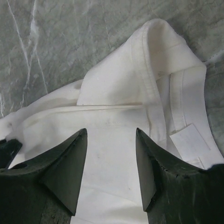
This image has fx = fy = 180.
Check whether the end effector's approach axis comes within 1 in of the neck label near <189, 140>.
No.
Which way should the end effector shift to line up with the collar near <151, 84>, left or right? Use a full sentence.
In the photo, the collar near <151, 84> is found to the right of the gripper.
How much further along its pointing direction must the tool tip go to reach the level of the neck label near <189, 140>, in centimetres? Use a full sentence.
The forward distance from the fingertips along the gripper's axis to the neck label near <189, 140> is 0.8 cm.
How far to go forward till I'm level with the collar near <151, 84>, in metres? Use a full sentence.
Only counting the approach direction, the collar near <151, 84> is forward of the fingertip plane by 0.029 m.
